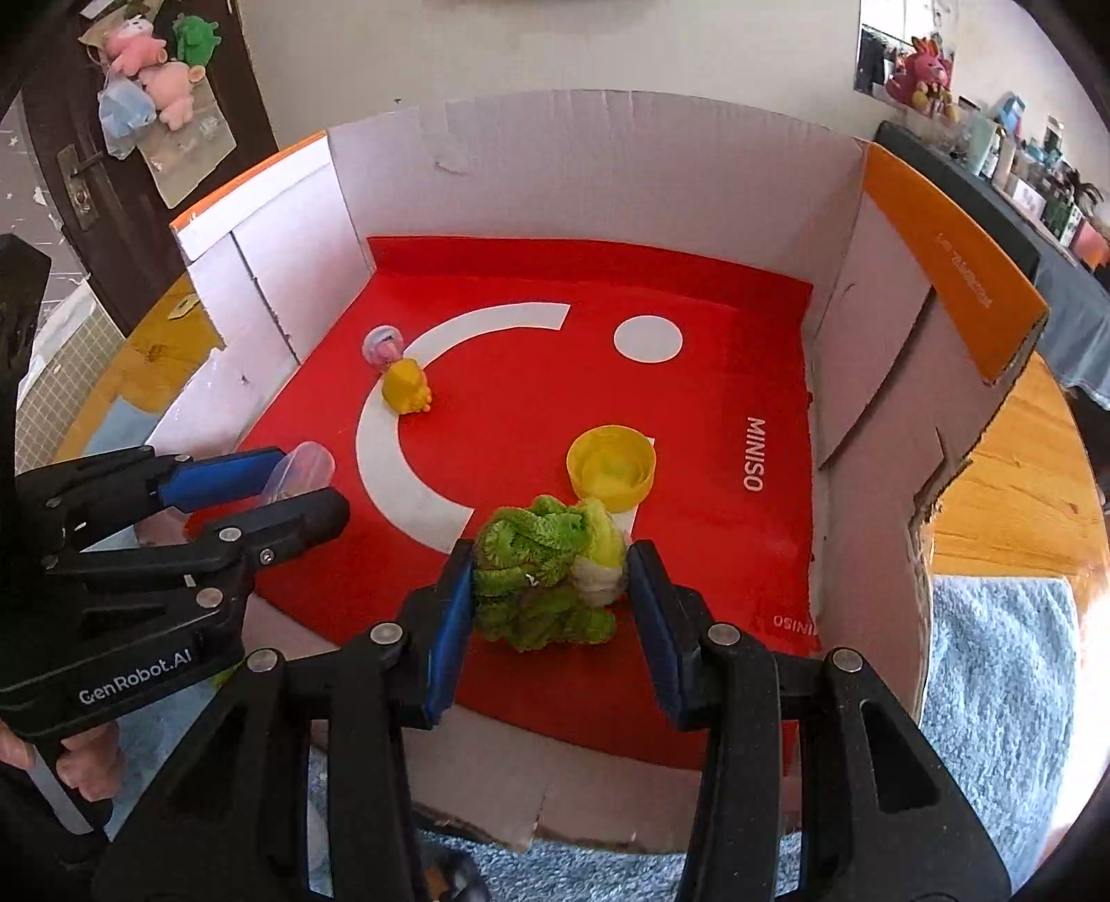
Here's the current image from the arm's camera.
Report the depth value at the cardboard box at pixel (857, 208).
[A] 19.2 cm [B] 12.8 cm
[B]
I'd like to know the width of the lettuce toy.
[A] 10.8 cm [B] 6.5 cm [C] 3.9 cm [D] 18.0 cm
[C]
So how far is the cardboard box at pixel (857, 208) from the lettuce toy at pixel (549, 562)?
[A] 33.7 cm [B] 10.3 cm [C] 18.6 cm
[C]
